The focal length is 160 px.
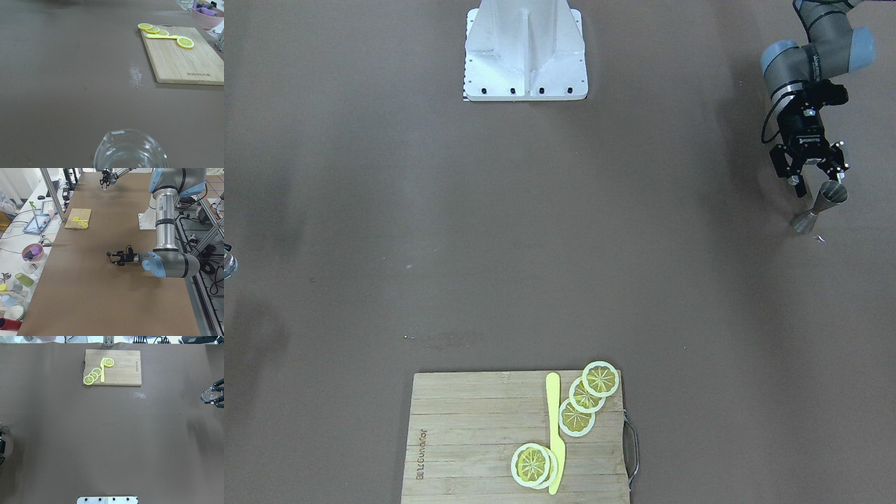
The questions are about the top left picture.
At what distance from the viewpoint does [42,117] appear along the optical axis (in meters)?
0.329

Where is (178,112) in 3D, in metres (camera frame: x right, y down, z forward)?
(0.153, 0.067, 0.373)

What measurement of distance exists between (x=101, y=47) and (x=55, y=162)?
0.373 metres

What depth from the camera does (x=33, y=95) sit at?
1.200ft

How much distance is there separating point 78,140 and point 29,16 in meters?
0.572

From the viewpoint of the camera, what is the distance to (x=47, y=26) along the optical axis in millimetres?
601

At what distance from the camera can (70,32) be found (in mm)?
586

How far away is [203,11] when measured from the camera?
36.21 inches

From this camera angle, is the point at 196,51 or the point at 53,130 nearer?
the point at 53,130

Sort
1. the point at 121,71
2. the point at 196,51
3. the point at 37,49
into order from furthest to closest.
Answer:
1. the point at 196,51
2. the point at 37,49
3. the point at 121,71

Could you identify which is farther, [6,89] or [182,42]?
[182,42]

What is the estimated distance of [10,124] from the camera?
31.2cm

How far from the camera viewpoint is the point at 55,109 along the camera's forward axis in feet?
1.135

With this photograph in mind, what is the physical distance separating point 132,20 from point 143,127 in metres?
0.530

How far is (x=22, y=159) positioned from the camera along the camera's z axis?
0.269 meters

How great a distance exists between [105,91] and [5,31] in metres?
0.427

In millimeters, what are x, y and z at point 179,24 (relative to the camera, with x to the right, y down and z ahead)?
(305, -269, 736)

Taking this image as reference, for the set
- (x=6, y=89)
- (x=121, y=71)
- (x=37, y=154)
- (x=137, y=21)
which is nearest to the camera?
(x=37, y=154)

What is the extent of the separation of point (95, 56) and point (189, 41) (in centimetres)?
33.5

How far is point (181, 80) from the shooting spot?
17.08 inches

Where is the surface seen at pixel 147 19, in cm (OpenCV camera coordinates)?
(15.8, -29.0, 73.7)

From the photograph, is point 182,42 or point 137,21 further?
point 137,21

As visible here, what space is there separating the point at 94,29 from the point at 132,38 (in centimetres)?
14.8
